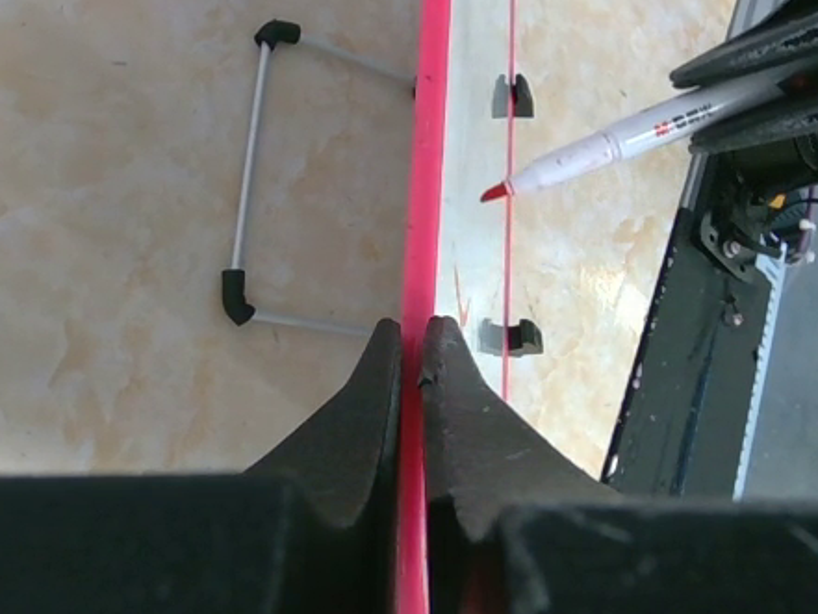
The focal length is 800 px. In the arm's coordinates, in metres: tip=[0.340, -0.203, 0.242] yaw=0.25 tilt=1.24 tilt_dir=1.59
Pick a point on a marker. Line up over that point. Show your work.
Marker: at (663, 123)
Going straight down, the gripper lands at: (111, 417)
Error right in the picture ≈ 0.064 m
Error up in the picture ≈ 0.056 m
Picture right, in the arm's axes = (cos(yaw), sin(yaw)) = (cos(0.25), sin(0.25)) = (0.969, 0.247)
Picture up, in the arm's axes = (-sin(yaw), cos(yaw)) = (-0.247, 0.969)
Move = error right * picture right + error up * picture up = 0.064 * (0.969, 0.247) + 0.056 * (-0.247, 0.969) = (0.048, 0.070) m
Goal = tip + move = (0.340, -0.203) + (0.048, 0.070) = (0.388, -0.133) m
Distance to move = sqrt(0.048^2 + 0.070^2) = 0.085 m
Already lined up (within 0.02 m)? 0.085 >= 0.02, so no
